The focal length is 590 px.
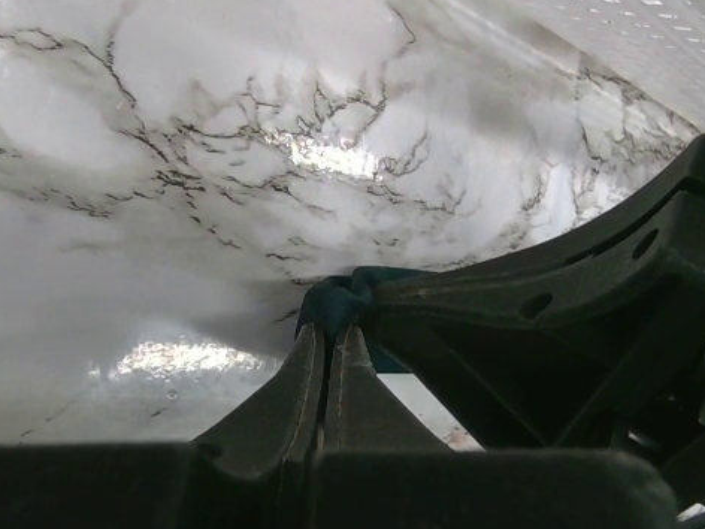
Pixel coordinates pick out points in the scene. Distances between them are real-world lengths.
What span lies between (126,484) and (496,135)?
0.789ft

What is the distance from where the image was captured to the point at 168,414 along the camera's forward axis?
0.590 ft

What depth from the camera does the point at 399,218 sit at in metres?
0.225

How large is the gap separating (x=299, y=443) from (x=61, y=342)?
0.109 metres

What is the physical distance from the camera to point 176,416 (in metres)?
0.182

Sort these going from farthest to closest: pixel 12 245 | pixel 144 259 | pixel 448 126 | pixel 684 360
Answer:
pixel 448 126 > pixel 144 259 > pixel 12 245 > pixel 684 360

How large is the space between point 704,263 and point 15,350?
160 mm

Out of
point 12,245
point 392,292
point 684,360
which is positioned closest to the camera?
point 684,360

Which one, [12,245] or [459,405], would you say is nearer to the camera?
[12,245]

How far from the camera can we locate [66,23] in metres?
0.148

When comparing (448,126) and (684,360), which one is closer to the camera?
(684,360)

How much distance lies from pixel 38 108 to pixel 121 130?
2.1 cm

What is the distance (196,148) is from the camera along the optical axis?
0.173m

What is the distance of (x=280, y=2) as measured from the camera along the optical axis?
18.2 cm

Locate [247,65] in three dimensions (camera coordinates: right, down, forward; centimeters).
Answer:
(-3.2, -6.1, 17.9)

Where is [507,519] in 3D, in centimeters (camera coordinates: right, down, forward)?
(0.8, 1.4, 3.1)

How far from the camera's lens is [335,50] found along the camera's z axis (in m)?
0.197

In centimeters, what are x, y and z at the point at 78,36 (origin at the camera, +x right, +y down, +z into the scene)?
(-7.1, -5.9, 15.0)

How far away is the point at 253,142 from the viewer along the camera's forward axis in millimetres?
184

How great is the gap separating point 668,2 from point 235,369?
17.1cm

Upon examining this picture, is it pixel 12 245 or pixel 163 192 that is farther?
pixel 163 192

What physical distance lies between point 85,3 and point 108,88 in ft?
0.070

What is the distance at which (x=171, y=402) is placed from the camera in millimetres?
180
